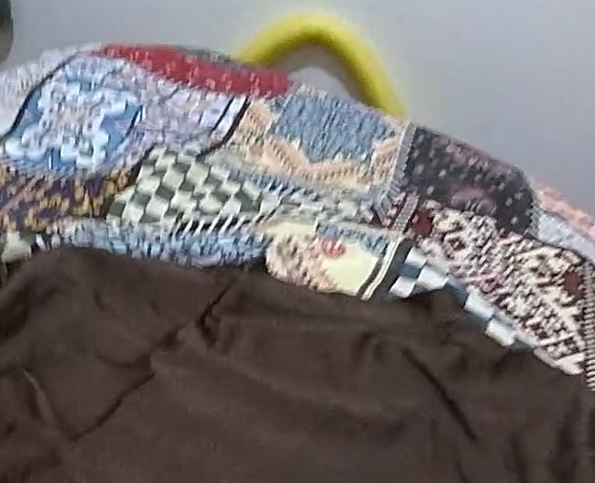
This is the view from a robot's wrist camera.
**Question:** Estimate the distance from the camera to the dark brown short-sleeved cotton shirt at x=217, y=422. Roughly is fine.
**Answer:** Close to 0.19 meters.

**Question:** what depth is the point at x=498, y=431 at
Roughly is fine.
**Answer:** Approximately 0.22 meters.

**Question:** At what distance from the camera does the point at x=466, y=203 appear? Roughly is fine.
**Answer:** About 0.52 meters from the camera.

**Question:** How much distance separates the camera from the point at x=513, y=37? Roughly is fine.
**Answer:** 1.18 meters or so.

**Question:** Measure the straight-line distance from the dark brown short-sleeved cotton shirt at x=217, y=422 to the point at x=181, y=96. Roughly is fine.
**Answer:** Looks like 0.48 meters.

